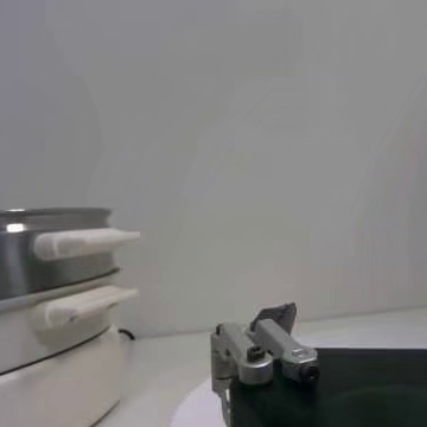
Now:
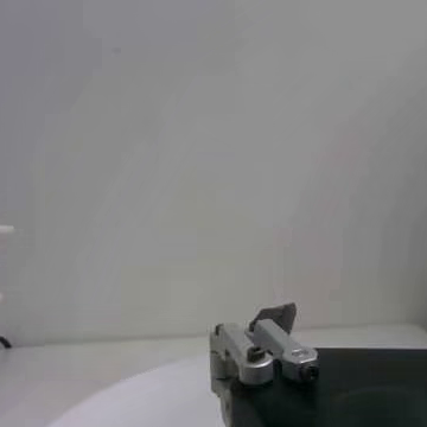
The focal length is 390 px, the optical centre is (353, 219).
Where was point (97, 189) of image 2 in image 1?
[188, 196]
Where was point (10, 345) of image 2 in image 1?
[134, 337]
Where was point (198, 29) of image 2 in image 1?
[260, 38]
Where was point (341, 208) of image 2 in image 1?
[409, 192]
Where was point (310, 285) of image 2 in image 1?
[386, 269]
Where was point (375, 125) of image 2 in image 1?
out of view
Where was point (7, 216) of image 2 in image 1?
[120, 227]
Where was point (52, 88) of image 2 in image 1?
[143, 111]
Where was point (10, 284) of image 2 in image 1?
[128, 285]
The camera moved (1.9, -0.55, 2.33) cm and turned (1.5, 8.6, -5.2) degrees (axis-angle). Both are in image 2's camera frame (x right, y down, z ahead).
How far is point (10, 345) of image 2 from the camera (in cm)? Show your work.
Same point in image 1: (134, 337)
Lens distortion: small
With the camera's turn undone = (134, 337) rotated by (-1.5, -8.6, 5.2) degrees = (35, 336)
Parallax in x = 35 - 10 = 25 px
Pixels from centre = 35 - 353 = -318 px
Depth = (focal length * move right - pixels from centre * move ahead) / parallax = (390 * 1.9 - (-318) * 2.33) / 25 = (741 - (-740.94)) / 25 = 1481.94 / 25 = 59.3 cm
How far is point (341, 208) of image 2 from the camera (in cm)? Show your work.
Same point in image 1: (409, 192)
Lens distortion: small
With the camera's turn undone = (409, 192) rotated by (-1.5, -8.6, 5.2) degrees = (352, 205)
Parallax in x = 352 - 341 = 11 px
Pixels from centre = 352 - 353 = -1 px
Depth = (focal length * move right - pixels from centre * move ahead) / parallax = (390 * 1.9 - (-1) * 2.33) / 11 = (741 - (-2.33)) / 11 = 743.33 / 11 = 67.6 cm
